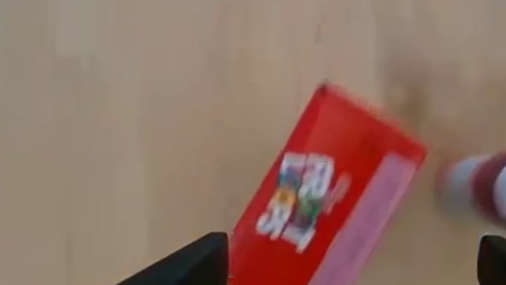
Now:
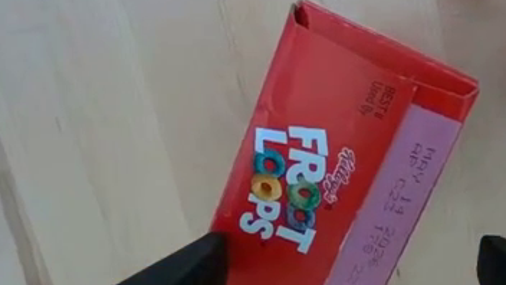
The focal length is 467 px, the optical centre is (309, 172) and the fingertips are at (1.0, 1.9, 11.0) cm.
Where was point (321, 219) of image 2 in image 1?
[318, 225]
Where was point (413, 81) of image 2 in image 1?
[393, 135]
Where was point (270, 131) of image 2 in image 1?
[294, 158]
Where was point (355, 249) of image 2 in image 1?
[335, 247]
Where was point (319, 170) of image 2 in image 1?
[323, 188]
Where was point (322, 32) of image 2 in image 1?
[340, 99]
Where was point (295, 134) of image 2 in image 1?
[311, 161]
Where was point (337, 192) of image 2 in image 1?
[332, 205]
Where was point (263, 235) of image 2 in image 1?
[271, 236]
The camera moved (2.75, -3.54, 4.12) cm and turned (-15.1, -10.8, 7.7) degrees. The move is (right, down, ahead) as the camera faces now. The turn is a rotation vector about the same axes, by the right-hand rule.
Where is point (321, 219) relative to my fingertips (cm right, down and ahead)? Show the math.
Same point in image 1: (318, 225)
Lens distortion: small
Without the rotation = (318, 225) rotated by (15.1, 10.8, -7.7) degrees = (407, 93)
Parallax in y = 93 − 219 = -126 px
Pixels from centre = 93 − 172 = -79 px
Depth = (focal length × move down − pixels from centre × move ahead) / parallax = (467 × (-3.54) − (-79) × 4.12) / (-126) = (-1653.18 − (-325.48)) / (-126) = -1327.7 / (-126) = 10.5 cm
Right of the camera = (x − centre x) × depth / focal length = (321 − 309) × 10.5 / 467 = 0.3 cm
Down from the camera = (y − centre y) × depth / focal length = (219 − 172) × 10.5 / 467 = 1.1 cm
From the fingertips = (right, down, depth) − fingertips = (0.3, 1.1, 10.5) − (1.0, 1.9, 11.0) = (-0.7, -0.8, -0.5) cm
Would closing now pinch that exact spot? yes
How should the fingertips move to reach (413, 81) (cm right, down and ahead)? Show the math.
Same point in image 1: (393, 135)
Lens distortion: small
Without the rotation = (393, 135) rotated by (15.1, 10.8, -7.7) degrees = (482, -19)
Parallax in y = -19 − 81 = -100 px
Pixels from centre = -19 − 172 = -191 px
Depth = (focal length × move down − pixels from centre × move ahead) / parallax = (467 × (-3.54) − (-191) × 4.12) / (-100) = (-1653.18 − (-786.92)) / (-100) = -866.26 / (-100) = 8.7 cm
Right of the camera = (x − centre x) × depth / focal length = (413 − 309) × 8.7 / 467 = 1.9 cm
Down from the camera = (y − centre y) × depth / focal length = (81 − 172) × 8.7 / 467 = -1.7 cm
From the fingertips = (right, down, depth) − fingertips = (1.9, -1.7, 8.7) − (1.0, 1.9, 11.0) = (0.9, -3.6, -2.3) cm
Would closing now pinch that exact spot? no
